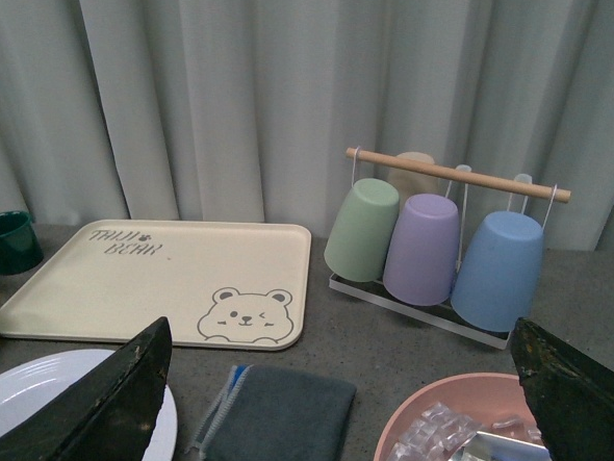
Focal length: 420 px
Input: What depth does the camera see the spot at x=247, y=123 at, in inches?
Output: It's about 23 in away.
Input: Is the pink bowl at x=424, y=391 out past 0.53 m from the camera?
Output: No
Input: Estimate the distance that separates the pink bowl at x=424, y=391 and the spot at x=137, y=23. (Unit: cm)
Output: About 55 cm.
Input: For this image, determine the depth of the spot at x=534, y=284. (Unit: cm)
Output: Its depth is about 40 cm.
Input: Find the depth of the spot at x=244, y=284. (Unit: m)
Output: Close to 0.57 m.
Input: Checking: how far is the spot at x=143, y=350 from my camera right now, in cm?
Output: It's roughly 8 cm from the lens.
